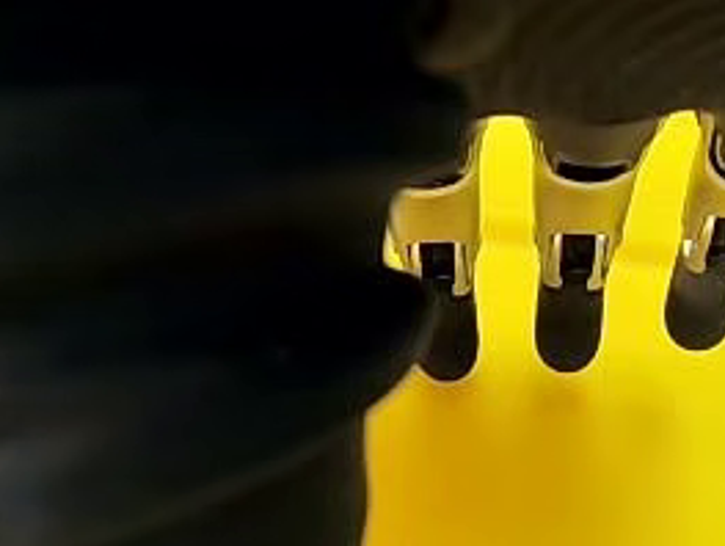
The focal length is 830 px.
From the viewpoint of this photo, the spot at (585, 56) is 79 mm away.
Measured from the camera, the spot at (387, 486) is 182 mm away.
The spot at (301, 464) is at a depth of 60 mm.
